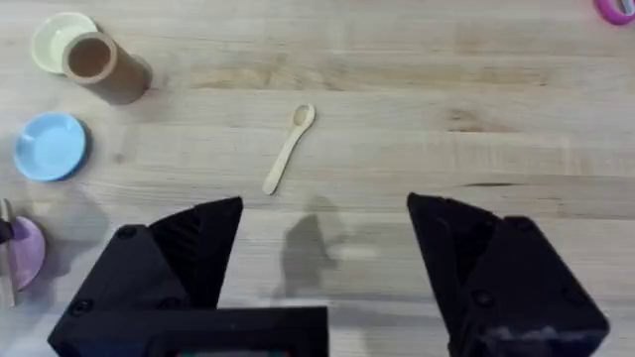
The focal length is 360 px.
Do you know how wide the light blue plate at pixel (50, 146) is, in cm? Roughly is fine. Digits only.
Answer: 8
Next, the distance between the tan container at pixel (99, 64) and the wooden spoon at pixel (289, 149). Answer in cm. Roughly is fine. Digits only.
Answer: 22
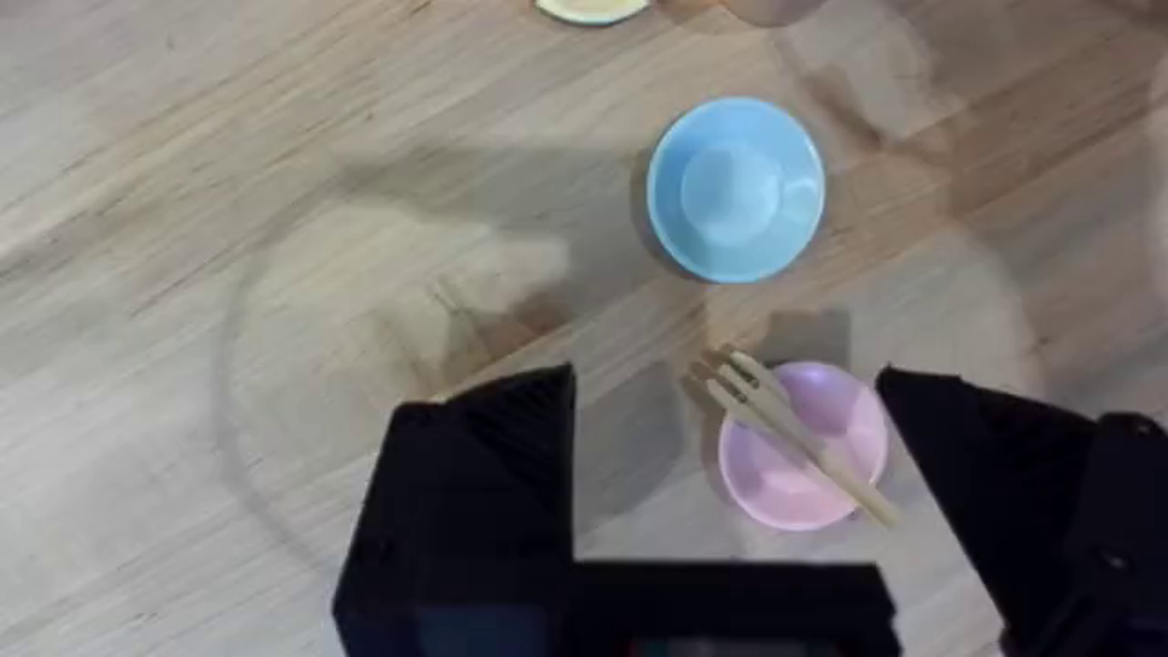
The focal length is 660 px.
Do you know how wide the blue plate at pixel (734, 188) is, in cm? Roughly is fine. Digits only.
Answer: 8
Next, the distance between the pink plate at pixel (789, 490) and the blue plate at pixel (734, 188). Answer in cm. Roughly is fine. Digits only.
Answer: 14
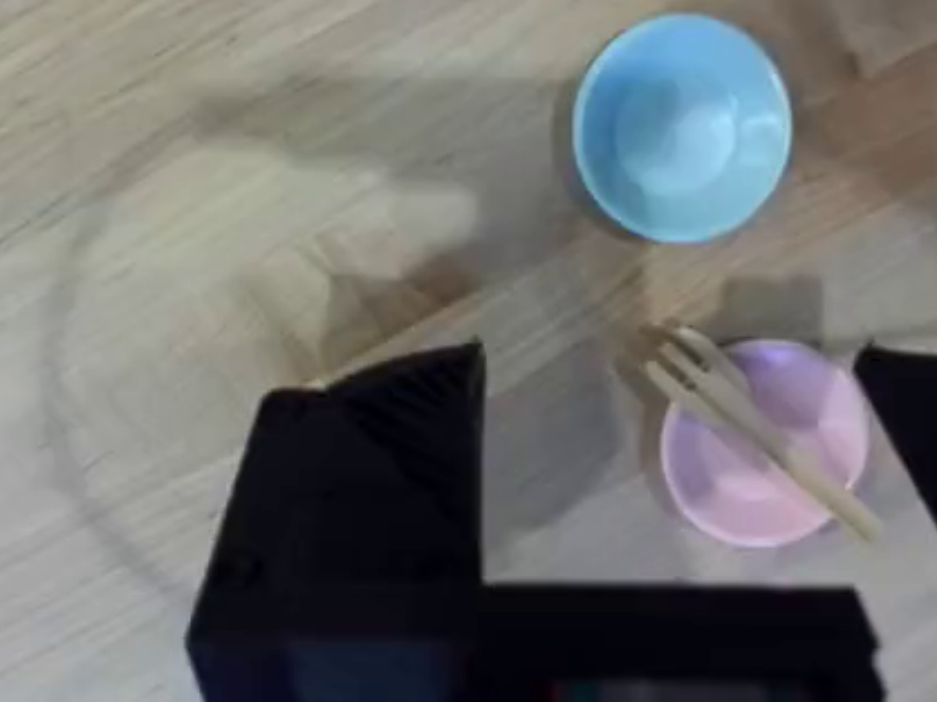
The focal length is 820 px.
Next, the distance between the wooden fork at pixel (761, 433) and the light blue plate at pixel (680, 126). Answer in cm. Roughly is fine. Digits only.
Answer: 12
